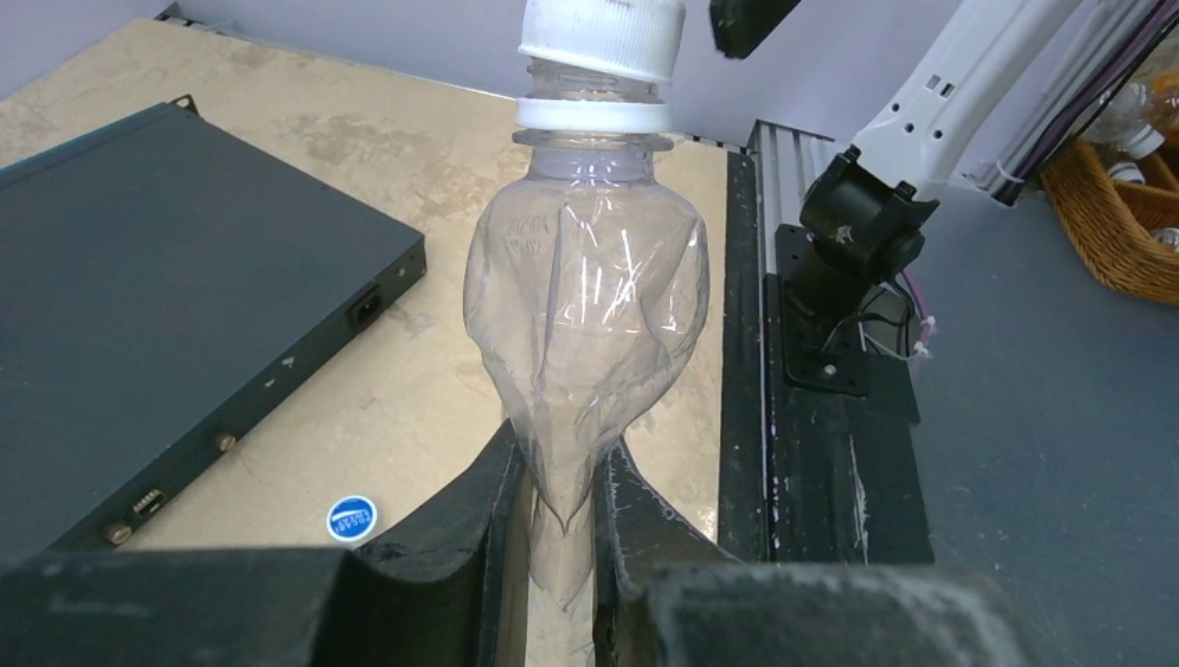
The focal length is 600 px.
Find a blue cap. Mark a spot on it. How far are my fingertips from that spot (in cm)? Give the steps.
Where the fingertips would meet: at (567, 435), depth ≈ 14.8 cm
Blue cap: at (353, 510), depth ≈ 36.0 cm
Forward = object depth − fingertip depth = 36.0 − 14.8 = 21.2 cm
Right of the fingertips ≈ -13.9 cm
Down from the fingertips ≈ 8.1 cm
Distance = √(forward² + right² + down²) = √(21.2² + (-13.9)² + 8.1²) = 26.6 cm
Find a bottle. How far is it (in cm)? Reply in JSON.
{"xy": [587, 260], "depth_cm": 11.1}
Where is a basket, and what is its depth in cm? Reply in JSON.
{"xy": [1111, 211], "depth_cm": 62.6}
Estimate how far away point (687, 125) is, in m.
0.763
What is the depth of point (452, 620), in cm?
6.2
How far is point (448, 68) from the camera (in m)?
0.743
